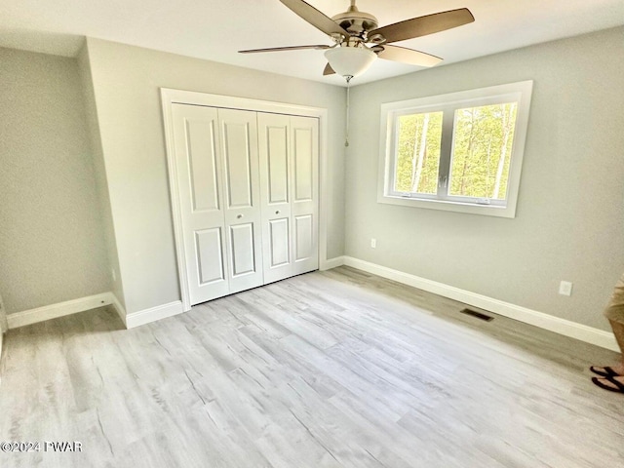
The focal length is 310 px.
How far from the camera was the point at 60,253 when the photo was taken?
9.77ft

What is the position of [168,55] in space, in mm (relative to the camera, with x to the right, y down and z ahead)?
(-1247, -1551, 2693)

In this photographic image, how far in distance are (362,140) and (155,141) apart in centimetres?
243

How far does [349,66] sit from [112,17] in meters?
1.61

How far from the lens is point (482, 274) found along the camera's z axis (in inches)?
123

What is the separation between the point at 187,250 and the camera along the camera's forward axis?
3.07m

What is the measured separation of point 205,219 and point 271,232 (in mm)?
838

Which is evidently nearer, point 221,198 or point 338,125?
point 221,198

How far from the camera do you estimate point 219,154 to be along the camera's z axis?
312 centimetres

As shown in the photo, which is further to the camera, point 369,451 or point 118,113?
point 118,113

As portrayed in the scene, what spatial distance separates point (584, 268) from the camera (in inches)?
98.2

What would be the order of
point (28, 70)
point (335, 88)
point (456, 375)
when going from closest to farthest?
point (456, 375), point (28, 70), point (335, 88)

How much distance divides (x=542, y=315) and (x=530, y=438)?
145 centimetres

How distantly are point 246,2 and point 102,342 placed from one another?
108 inches

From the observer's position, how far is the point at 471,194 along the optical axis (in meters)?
3.18

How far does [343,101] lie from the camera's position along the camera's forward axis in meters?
4.05

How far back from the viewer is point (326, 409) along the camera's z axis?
1.88 meters

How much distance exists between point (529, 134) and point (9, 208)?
451 centimetres

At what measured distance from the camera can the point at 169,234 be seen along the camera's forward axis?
2.93m

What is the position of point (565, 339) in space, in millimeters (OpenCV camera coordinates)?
(2098, 877, 2576)

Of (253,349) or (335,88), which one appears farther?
(335,88)

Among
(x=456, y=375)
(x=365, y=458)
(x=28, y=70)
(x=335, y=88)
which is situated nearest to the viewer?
(x=365, y=458)

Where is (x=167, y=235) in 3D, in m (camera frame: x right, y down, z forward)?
(-1.36, 0.01, 2.92)
